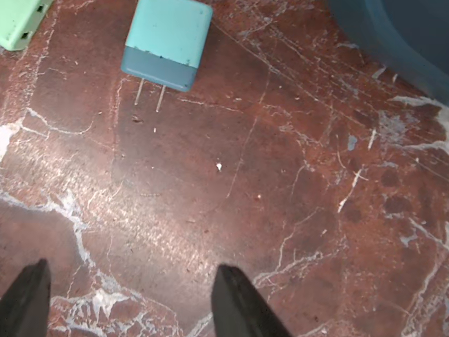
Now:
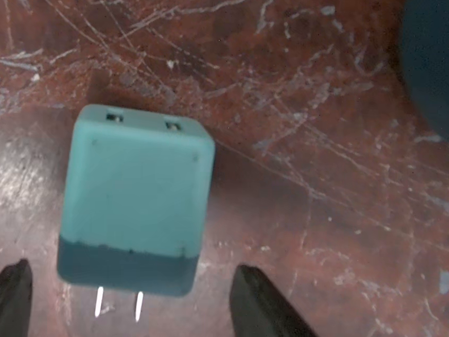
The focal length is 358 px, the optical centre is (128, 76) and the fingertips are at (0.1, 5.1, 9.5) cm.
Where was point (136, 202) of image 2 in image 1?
[167, 31]
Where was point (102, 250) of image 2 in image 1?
[146, 53]
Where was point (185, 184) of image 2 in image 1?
[194, 25]
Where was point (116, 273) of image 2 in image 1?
[152, 67]
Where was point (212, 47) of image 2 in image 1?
out of view
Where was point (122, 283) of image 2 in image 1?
[154, 73]
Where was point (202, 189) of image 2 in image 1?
[202, 29]
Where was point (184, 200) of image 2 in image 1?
[192, 34]
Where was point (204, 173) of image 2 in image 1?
[205, 21]
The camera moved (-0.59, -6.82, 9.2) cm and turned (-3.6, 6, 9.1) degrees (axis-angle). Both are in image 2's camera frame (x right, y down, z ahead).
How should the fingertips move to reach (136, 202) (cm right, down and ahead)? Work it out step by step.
Same point in image 1: (167, 31)
Lens distortion: small
Without the rotation = (167, 31) rotated by (3.6, -6, -9.1) degrees = (120, 6)
Parallax in y = 6 - 202 = -196 px
Pixels from centre = 6 - 76 = -70 px
Depth = (focal length × move down - pixels from centre × move ahead) / parallax = (358 × (-6.82) - (-70) × 9.2) / (-196) = (-2441.56 - (-644)) / (-196) = -1797.56 / (-196) = 9.2 cm
Right of the camera ≈ 0.2 cm
Down from the camera ≈ 3.0 cm
Offset = (right, down, depth) - fingertips = (0.2, 3.0, 9.2) - (0.1, 5.1, 9.5) = (0.1, -2.1, -0.3) cm
Would the fingertips close on that exact spot? no
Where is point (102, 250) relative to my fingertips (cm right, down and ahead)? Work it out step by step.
Same point in image 1: (146, 53)
Lens distortion: small
Without the rotation = (146, 53) rotated by (3.6, -6, -9.1) degrees = (103, 31)
Parallax in y = 31 - 250 = -219 px
Pixels from centre = 31 - 76 = -45 px
Depth = (focal length × move down - pixels from centre × move ahead) / parallax = (358 × (-6.82) - (-45) × 9.2) / (-219) = (-2441.56 - (-414)) / (-219) = -2027.56 / (-219) = 9.3 cm
Right of the camera ≈ -0.7 cm
Down from the camera ≈ 4.2 cm
Offset = (right, down, depth) - fingertips = (-0.7, 4.2, 9.3) - (0.1, 5.1, 9.5) = (-0.8, -0.9, -0.2) cm
Would the fingertips close on that exact spot? yes
